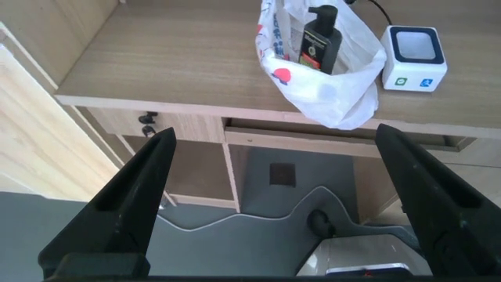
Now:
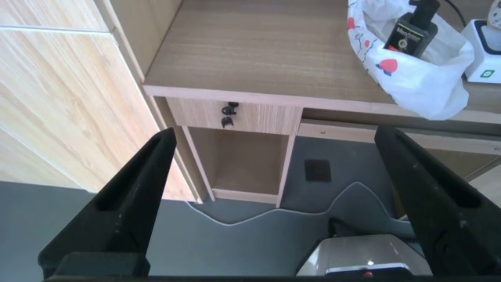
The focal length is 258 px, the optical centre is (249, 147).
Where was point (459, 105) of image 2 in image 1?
[365, 114]
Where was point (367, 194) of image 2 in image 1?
[330, 199]
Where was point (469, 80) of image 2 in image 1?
[385, 87]
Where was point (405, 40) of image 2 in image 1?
[313, 47]
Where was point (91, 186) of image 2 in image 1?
[45, 191]
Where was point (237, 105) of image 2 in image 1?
[156, 114]
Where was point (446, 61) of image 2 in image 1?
[361, 68]
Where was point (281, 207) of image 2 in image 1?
[242, 212]
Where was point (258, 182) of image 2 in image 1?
[216, 187]
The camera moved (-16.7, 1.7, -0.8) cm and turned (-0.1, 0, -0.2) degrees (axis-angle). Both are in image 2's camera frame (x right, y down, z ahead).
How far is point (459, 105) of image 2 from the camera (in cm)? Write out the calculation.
Same point in image 1: (365, 114)
Lens distortion: small
Without the rotation = (365, 114) rotated by (0.1, 0, 0.2) degrees = (365, 114)
Disparity in x = 365 - 459 = -94 px
Pixels from centre = 365 - 249 = 116 px
Depth = (focal length * move right - pixels from centre * move ahead) / disparity = (258 * (-16.7) - 116 * (-0.8)) / (-94) = (-4308.6 - (-92.8)) / (-94) = -4215.8 / (-94) = 44.8 cm
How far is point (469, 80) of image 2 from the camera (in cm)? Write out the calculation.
Same point in image 1: (385, 87)
Lens distortion: small
Without the rotation = (385, 87) rotated by (0.1, 0, 0.2) degrees = (385, 87)
Disparity in x = 385 - 469 = -84 px
Pixels from centre = 385 - 249 = 136 px
Depth = (focal length * move right - pixels from centre * move ahead) / disparity = (258 * (-16.7) - 136 * (-0.8)) / (-84) = (-4308.6 - (-108.8)) / (-84) = -4199.8 / (-84) = 50.0 cm
